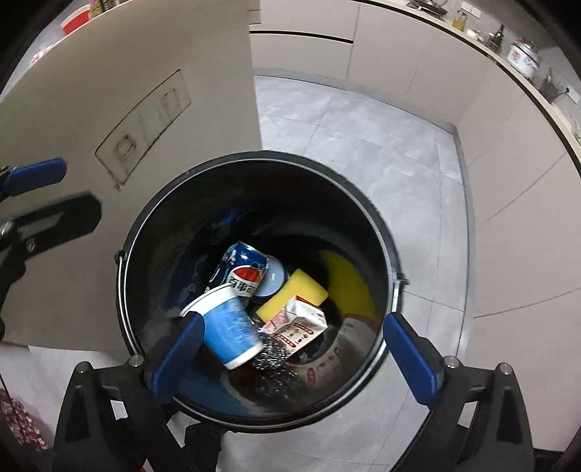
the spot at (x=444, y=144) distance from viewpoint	114.6 cm.
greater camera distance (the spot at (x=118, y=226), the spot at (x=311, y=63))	The spot at (x=311, y=63).
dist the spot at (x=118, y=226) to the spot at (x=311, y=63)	161.3 cm.
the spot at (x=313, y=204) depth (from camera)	23.4 cm.
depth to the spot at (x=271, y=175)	21.5 cm.
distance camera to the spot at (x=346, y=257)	25.6 cm.
